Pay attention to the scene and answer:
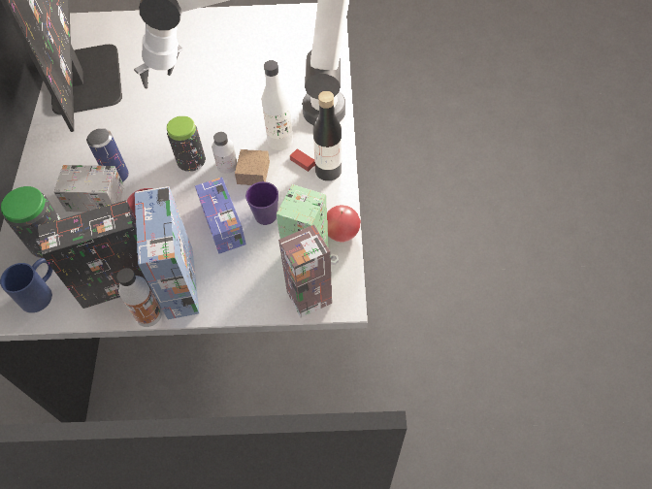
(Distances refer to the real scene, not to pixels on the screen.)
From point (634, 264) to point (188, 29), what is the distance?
60.01 inches

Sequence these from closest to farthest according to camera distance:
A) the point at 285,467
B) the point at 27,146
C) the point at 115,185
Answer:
1. the point at 285,467
2. the point at 115,185
3. the point at 27,146

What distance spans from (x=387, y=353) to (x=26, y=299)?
1.040m

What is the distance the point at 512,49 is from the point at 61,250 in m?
2.055

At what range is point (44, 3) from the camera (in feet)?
4.429

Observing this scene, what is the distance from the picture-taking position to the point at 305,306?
1235 mm

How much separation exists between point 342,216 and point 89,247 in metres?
0.485

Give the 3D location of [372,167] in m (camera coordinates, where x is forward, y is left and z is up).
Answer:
(2.289, -0.163, 0.273)

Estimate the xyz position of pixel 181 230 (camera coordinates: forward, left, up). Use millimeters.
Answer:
(1242, 277, 27)

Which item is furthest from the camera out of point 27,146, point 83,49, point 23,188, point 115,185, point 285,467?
point 83,49

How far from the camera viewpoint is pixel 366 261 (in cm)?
208.6

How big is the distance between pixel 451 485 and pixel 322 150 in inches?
38.24

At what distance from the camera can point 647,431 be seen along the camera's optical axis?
178.0 centimetres

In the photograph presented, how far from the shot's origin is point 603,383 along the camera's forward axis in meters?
1.854

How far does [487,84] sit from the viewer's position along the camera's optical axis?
248.8 centimetres

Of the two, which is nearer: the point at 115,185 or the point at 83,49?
the point at 115,185

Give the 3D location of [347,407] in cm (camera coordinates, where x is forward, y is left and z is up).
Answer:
(183.5, -6.2, -46.1)

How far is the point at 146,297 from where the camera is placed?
118.6 centimetres

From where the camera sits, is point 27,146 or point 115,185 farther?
point 27,146

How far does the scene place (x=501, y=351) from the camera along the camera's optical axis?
6.273 ft

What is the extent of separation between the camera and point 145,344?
195.0 cm

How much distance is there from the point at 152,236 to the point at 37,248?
1.157 feet
